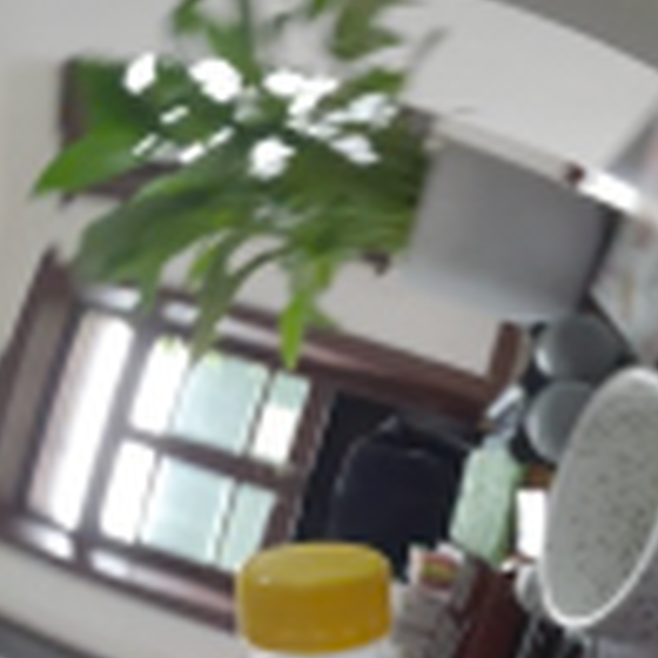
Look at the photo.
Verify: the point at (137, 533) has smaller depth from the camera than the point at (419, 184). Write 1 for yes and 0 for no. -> 0
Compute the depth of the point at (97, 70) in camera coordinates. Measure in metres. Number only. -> 0.45
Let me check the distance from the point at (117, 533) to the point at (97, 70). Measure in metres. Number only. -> 3.56
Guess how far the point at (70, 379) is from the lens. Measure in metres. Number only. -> 3.68
